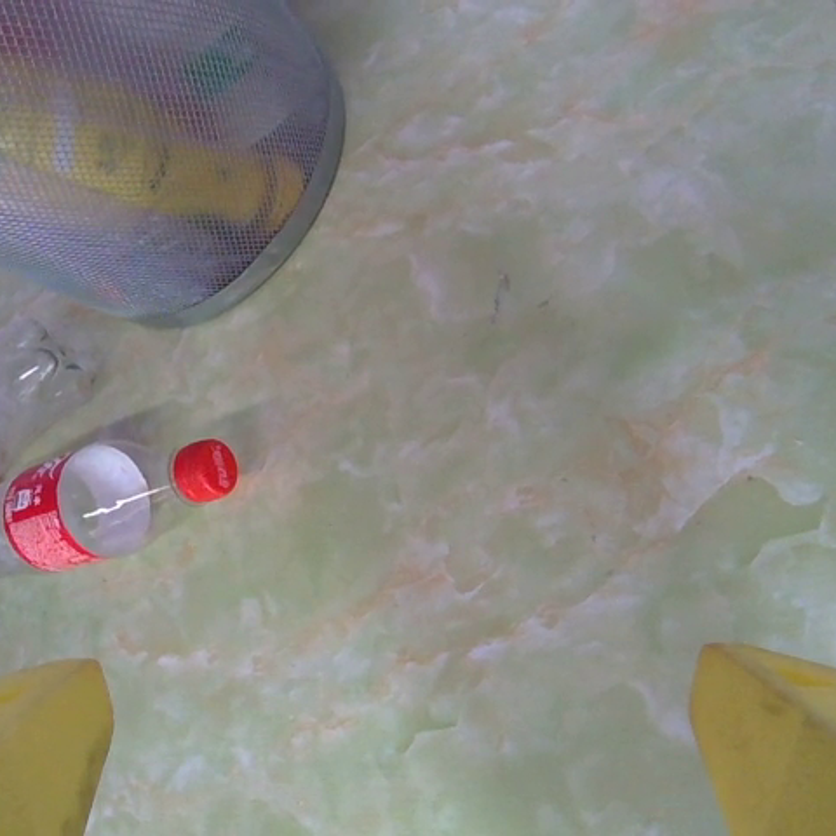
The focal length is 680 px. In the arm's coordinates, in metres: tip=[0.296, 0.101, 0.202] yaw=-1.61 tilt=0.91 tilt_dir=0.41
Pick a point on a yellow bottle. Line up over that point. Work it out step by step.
Yellow bottle: at (155, 166)
Spot straight below the gripper: (651, 671)
Error right in the image ~ -0.164 m
Error up in the image ~ 0.221 m
Image right, in the arm's axes = (cos(yaw), sin(yaw)) = (cos(-1.61), sin(-1.61)) = (-0.039, -0.999)
Image up, in the arm's axes = (-sin(yaw), cos(yaw)) = (0.999, -0.039)
Move = error right * image right + error up * image up = -0.164 * (-0.039, -0.999) + 0.221 * (0.999, -0.039) = (0.227, 0.155) m
Target = tip + move = (0.296, 0.101) + (0.227, 0.155) = (0.523, 0.256) m
Distance to move = sqrt(0.227**2 + 0.155**2) = 0.275 m
Lined up already (within 0.02 m)? 0.275 >= 0.02, so no
